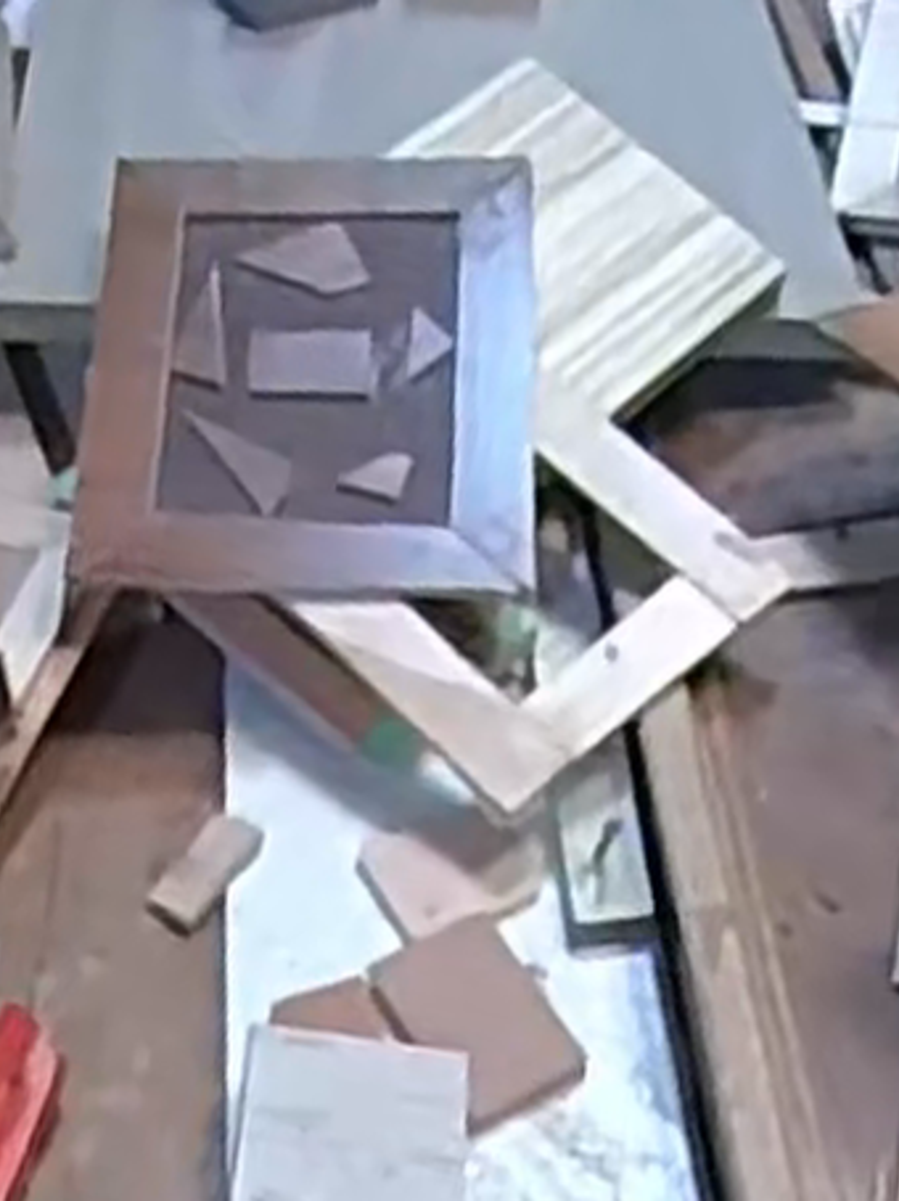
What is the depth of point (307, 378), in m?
0.779
